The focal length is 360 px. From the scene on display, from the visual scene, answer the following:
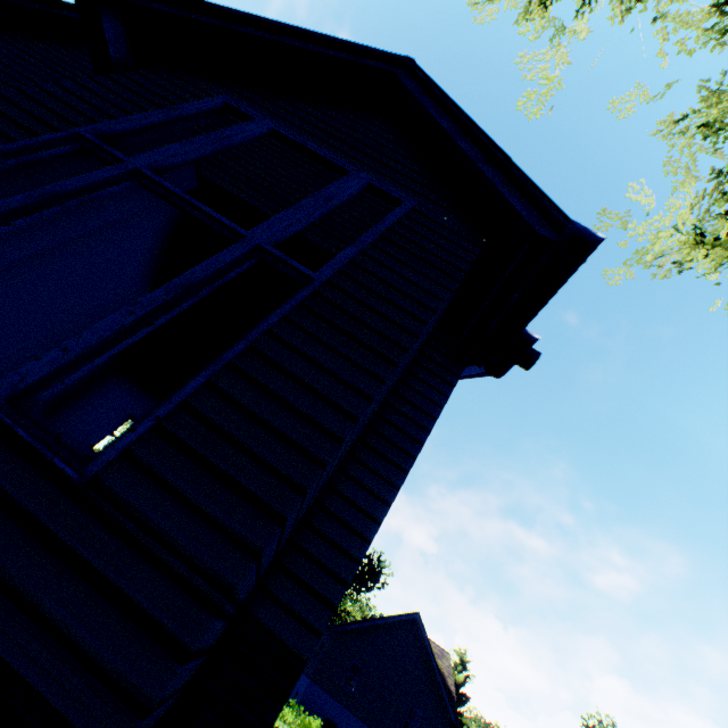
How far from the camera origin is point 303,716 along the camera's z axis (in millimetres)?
18078

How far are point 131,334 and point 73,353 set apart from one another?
29cm

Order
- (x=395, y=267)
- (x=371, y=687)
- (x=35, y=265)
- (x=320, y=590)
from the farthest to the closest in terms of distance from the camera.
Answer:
(x=371, y=687) > (x=35, y=265) > (x=395, y=267) > (x=320, y=590)

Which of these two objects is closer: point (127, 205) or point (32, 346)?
point (127, 205)

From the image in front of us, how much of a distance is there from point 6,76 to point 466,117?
21.8 feet

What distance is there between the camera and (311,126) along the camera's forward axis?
4125 mm

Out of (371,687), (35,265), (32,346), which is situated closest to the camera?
(35,265)

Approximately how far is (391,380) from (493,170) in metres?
2.22

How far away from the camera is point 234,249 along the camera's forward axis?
8.67 ft

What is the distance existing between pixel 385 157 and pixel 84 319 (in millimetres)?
11566

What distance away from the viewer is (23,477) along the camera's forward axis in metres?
1.54

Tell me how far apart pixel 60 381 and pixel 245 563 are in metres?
1.32

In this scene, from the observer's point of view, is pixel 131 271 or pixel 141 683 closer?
pixel 141 683

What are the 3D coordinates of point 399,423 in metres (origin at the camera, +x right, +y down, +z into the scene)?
(0.34, 0.57, 3.48)

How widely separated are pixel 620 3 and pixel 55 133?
39.1 feet

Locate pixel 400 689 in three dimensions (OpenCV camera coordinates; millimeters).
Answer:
(2712, 23908, 26703)

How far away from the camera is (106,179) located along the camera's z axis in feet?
9.09

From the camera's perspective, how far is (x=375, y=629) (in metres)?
28.5

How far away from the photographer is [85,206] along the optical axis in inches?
159

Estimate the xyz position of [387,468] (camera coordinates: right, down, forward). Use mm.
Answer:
(204, 913, 3191)

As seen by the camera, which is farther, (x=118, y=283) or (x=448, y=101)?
(x=118, y=283)

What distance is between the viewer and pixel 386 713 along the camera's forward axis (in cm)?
2573

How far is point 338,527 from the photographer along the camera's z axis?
9.22ft
